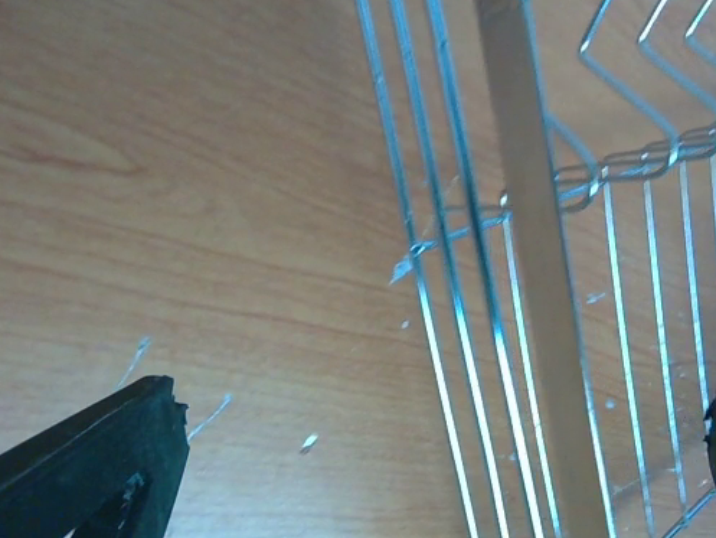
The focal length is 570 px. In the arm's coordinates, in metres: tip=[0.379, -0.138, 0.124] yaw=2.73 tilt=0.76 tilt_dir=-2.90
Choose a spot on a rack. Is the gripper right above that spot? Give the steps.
Rack: at (627, 29)
Where the gripper would land: (242, 315)
Error right in the picture ≈ 0.200 m
Error up in the picture ≈ 0.129 m
Picture right, in the arm's axes = (cos(yaw), sin(yaw)) = (cos(2.73), sin(2.73)) = (-0.916, 0.400)
Picture up, in the arm's axes = (-sin(yaw), cos(yaw)) = (-0.400, -0.916)
Move = error right · picture right + error up · picture up = 0.200 · (-0.916, 0.400) + 0.129 · (-0.400, -0.916) = (-0.235, -0.038) m
Target = tip + move = (0.379, -0.138) + (-0.235, -0.038) = (0.144, -0.176) m
Length of the move = √((-0.235)² + (-0.038)²) = 0.238 m
Lined up (within 0.02 m)? 0.238 ≥ 0.02, so no
